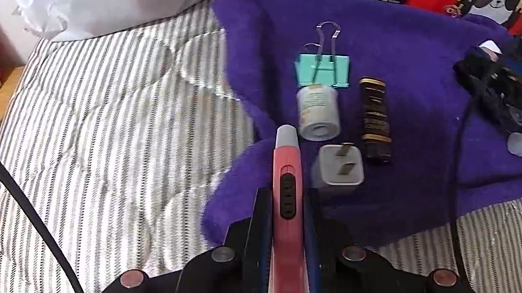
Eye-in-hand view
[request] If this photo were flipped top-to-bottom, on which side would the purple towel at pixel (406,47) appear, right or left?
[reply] right
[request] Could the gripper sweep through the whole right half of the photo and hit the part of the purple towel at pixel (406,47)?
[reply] yes
